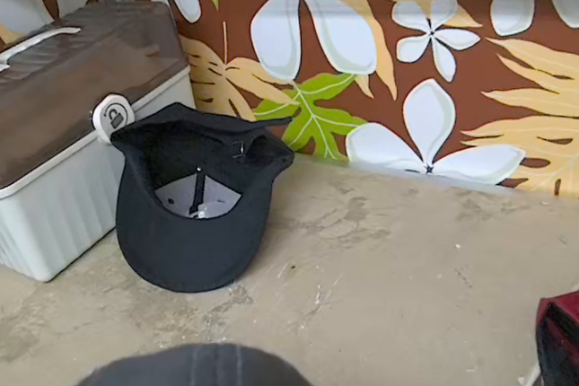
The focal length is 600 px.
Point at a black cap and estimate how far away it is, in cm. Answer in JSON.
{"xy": [204, 164], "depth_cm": 79.3}
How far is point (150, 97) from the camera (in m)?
0.780
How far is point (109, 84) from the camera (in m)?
0.735
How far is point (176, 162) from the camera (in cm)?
78.6
